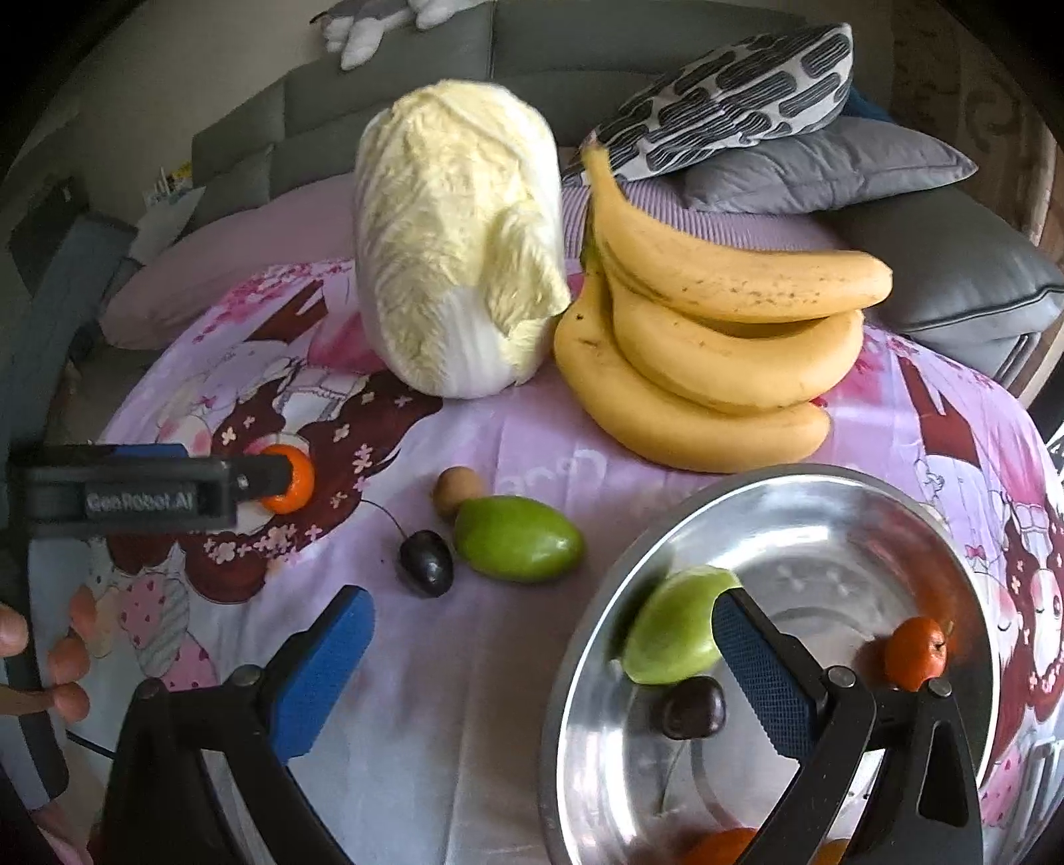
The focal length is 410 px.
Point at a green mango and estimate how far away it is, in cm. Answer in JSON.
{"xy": [515, 539], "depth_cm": 16.6}
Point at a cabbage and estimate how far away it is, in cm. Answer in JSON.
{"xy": [459, 265], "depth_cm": 15.4}
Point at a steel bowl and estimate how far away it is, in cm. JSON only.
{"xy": [829, 547], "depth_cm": 16.9}
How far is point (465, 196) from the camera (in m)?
0.133
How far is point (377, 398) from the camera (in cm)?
25.7
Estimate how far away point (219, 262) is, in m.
0.615
